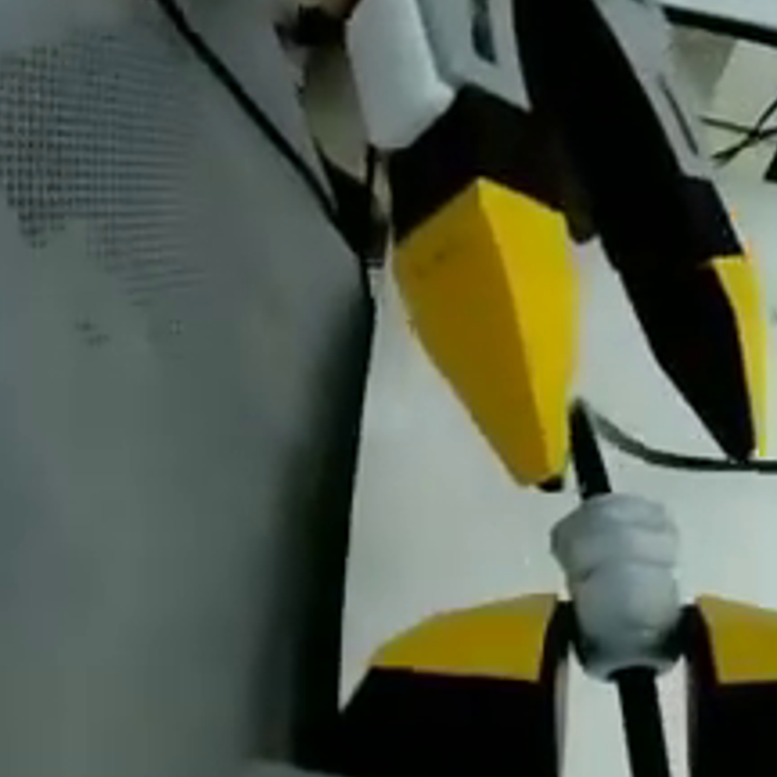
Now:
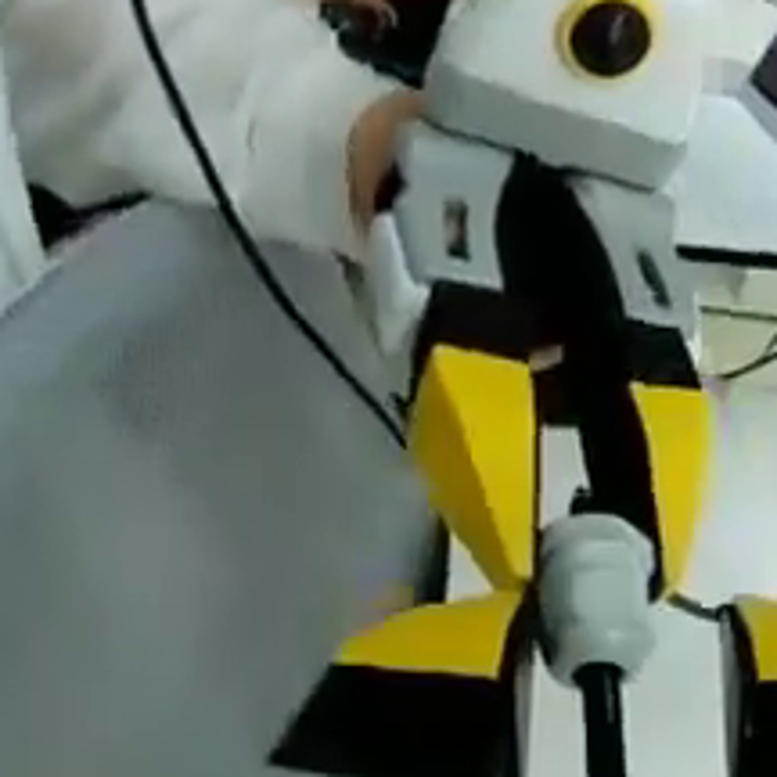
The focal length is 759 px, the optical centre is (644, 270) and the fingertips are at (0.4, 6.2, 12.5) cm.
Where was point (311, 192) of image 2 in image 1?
out of view
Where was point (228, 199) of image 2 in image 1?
out of view
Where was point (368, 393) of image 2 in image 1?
[282, 137]
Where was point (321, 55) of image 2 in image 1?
out of view
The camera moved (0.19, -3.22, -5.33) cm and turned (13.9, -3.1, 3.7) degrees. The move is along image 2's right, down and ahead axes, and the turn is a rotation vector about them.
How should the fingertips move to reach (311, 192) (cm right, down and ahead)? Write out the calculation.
In image 1: out of view, so can't triangulate
Depth ≈ 25.8 cm
Right of the camera ≈ -12.2 cm
Down from the camera ≈ -2.9 cm
Offset = (right, down, depth) − fingertips = (-12.2, -2.9, 25.8) − (0.4, 6.2, 12.5) = (-12.6, -9.1, 13.3) cm
Would closing now pinch that exact spot? no
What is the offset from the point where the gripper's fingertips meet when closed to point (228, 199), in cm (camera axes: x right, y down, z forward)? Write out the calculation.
In image 1: out of view, so can't triangulate
Depth ≈ 25.0 cm
Right of the camera ≈ -15.4 cm
Down from the camera ≈ -2.6 cm
Offset = (right, down, depth) − fingertips = (-15.4, -2.6, 25.0) − (0.4, 6.2, 12.5) = (-15.8, -8.8, 12.5) cm
Would closing now pinch that exact spot? no
